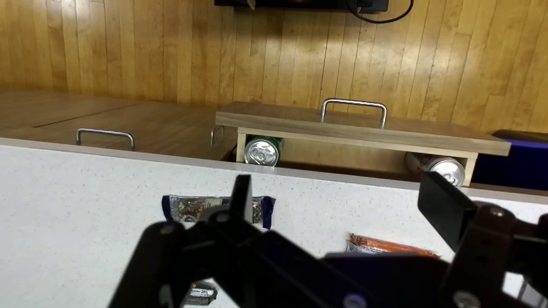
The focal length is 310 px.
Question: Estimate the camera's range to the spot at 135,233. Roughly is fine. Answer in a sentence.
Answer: Measured from the camera, the spot at 135,233 is 0.47 m away.

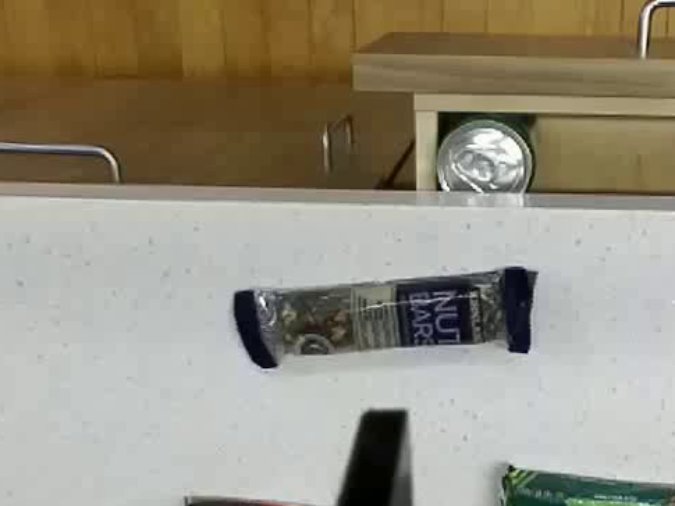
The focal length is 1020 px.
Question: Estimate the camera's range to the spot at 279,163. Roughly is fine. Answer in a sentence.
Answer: Measured from the camera, the spot at 279,163 is 0.79 m away.

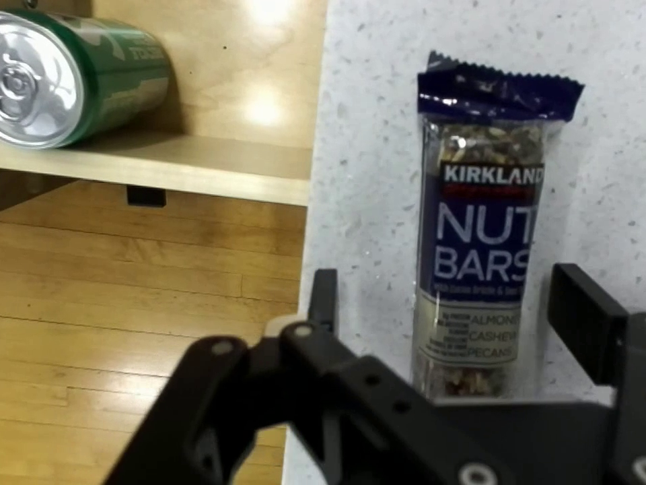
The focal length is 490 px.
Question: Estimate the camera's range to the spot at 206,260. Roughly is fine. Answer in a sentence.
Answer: Measured from the camera, the spot at 206,260 is 1.11 m away.

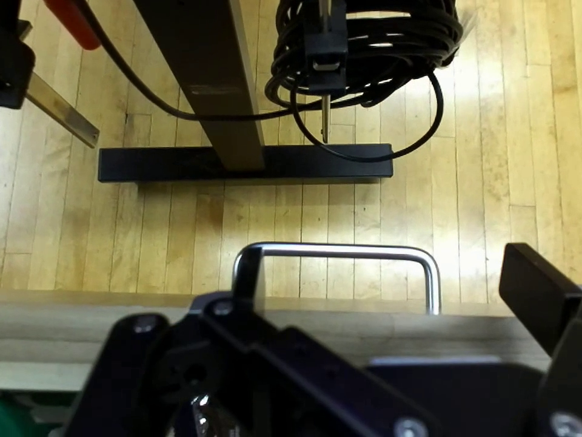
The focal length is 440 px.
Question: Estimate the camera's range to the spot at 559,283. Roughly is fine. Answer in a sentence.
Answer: Measured from the camera, the spot at 559,283 is 0.13 m away.

